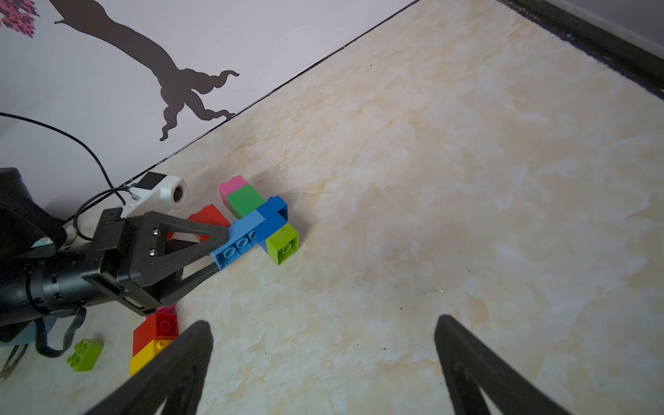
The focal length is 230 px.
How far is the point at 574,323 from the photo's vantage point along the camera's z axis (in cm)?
16.5

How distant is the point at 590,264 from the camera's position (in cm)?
17.6

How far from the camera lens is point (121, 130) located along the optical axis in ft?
1.753

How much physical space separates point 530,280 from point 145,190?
39.6 cm

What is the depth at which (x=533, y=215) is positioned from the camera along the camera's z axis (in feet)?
0.670

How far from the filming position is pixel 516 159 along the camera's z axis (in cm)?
23.1

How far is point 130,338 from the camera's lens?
0.346 meters

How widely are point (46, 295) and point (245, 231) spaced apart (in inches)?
6.69

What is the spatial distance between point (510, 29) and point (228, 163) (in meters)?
0.471

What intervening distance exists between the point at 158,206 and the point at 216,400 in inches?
8.48

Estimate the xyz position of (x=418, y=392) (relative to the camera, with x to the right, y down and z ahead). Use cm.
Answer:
(7.5, 14.3, 18.4)

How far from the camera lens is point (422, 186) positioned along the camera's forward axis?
0.260 metres

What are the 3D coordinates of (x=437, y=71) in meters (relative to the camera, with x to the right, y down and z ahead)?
(0.160, -0.167, 0.325)

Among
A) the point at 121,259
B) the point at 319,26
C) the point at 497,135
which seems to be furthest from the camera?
the point at 319,26

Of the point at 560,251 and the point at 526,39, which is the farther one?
the point at 526,39

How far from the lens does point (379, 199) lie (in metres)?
0.275

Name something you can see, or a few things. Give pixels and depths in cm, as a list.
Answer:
- light-blue brick (239, 241): 25.5 cm

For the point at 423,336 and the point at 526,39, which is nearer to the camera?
the point at 423,336
